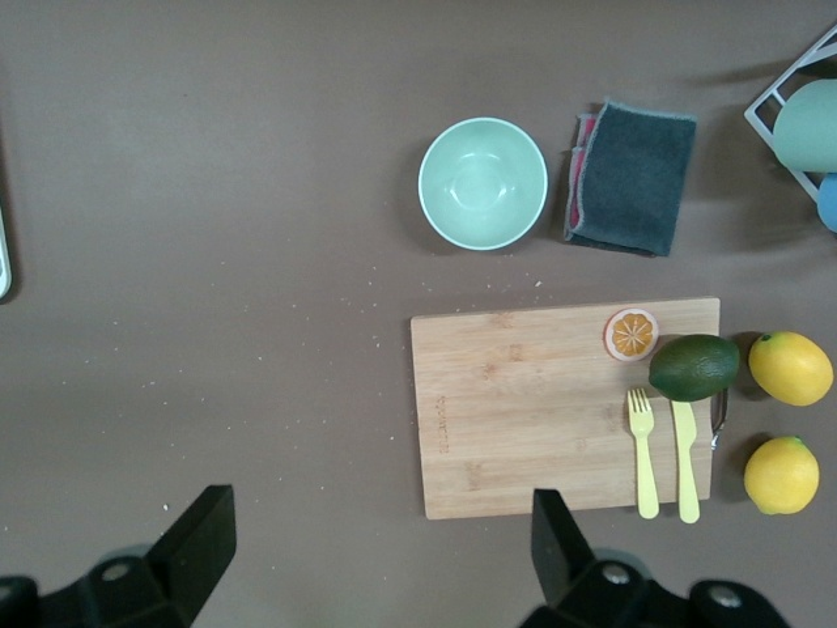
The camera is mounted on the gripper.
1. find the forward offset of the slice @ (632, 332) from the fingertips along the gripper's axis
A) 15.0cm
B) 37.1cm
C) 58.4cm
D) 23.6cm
B
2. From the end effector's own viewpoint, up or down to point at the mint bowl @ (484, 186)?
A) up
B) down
A
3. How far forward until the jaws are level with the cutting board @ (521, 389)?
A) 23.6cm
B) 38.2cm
B
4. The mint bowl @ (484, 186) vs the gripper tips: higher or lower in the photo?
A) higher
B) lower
A
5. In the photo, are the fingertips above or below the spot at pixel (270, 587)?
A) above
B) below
A
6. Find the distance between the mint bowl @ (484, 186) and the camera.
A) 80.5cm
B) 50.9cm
B
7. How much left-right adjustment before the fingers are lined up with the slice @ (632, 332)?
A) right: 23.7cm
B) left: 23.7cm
A
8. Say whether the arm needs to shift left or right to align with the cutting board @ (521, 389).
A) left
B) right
B
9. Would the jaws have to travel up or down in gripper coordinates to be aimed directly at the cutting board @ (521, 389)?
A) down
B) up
A
